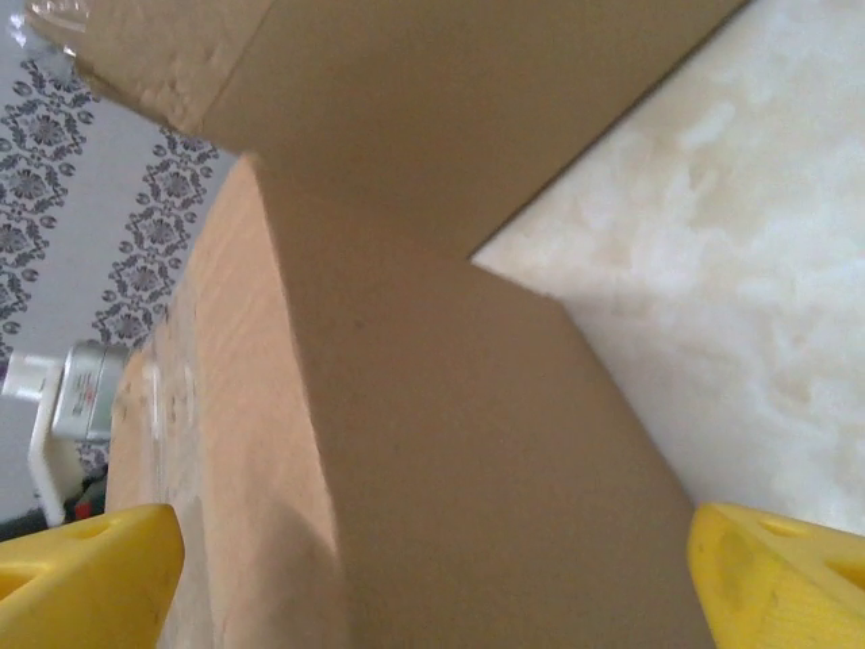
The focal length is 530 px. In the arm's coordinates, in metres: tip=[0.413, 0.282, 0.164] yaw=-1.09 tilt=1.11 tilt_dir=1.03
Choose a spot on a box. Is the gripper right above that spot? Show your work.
Box: at (448, 446)
Spot straight below the gripper: (738, 546)
Error right in the picture ≈ -0.018 m
Error up in the picture ≈ 0.021 m
Picture right, in the arm's axes = (cos(yaw), sin(yaw)) = (cos(-1.09), sin(-1.09)) = (0.462, -0.887)
Picture up, in the arm's axes = (-sin(yaw), cos(yaw)) = (0.887, 0.462)
Move = error right · picture right + error up · picture up = -0.018 · (0.462, -0.887) + 0.021 · (0.887, 0.462) = (0.010, 0.026) m
Goal = tip + move = (0.413, 0.282) + (0.010, 0.026) = (0.423, 0.308) m
Distance to move = √(0.010² + 0.026²) = 0.028 m
Lined up (within 0.02 m)? 0.028 ≥ 0.02, so no
